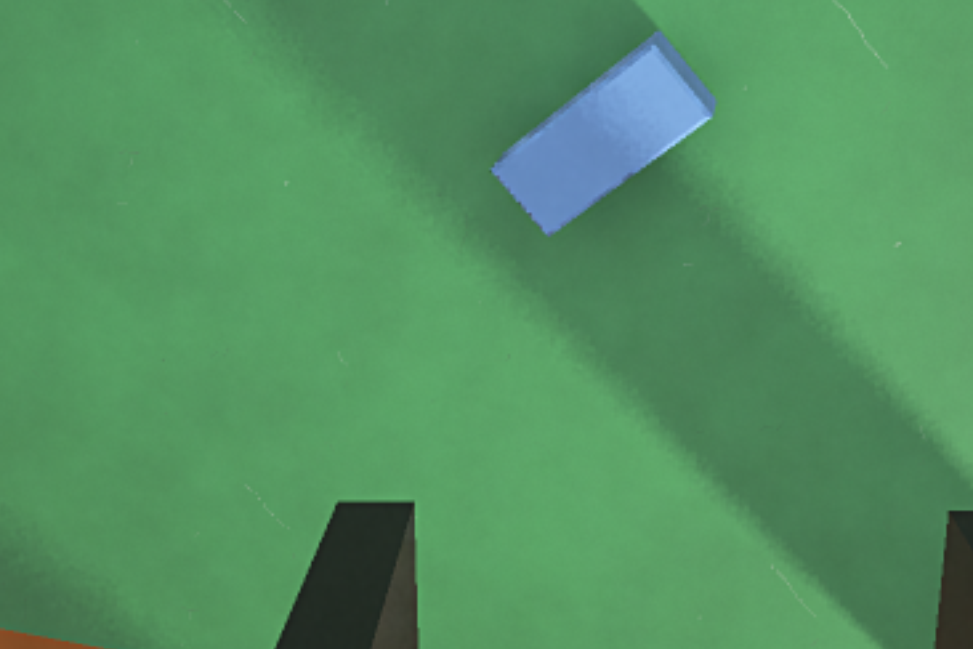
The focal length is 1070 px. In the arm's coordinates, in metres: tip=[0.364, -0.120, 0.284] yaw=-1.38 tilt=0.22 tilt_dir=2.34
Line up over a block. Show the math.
Block: pixel (604, 134)
Going straight down, the gripper lands at: (758, 52)
Error right in the image ≈ -0.044 m
Error up in the image ≈ -0.023 m
Image right, in the arm's axes = (cos(yaw), sin(yaw)) = (cos(-1.38), sin(-1.38)) = (0.190, -0.982)
Image up, in the arm's axes = (-sin(yaw), cos(yaw)) = (0.982, 0.190)
Move = error right × image right + error up × image up = -0.044 × (0.190, -0.982) + (-0.023) × (0.982, 0.190) = (-0.031, 0.039) m
Goal = tip + move = (0.364, -0.120) + (-0.031, 0.039) = (0.333, -0.081) m
Distance to move = √((-0.031)² + 0.039²) = 0.050 m
Lined up already (within 0.02 m)? 0.050 ≥ 0.02, so no
